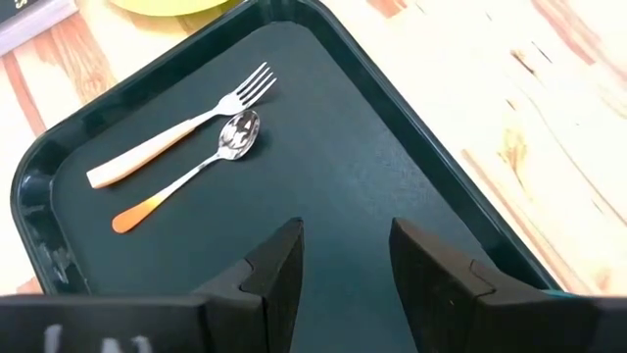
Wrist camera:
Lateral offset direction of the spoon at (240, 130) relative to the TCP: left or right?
left
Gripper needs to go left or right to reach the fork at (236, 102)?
left
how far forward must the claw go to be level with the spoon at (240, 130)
20.2 cm
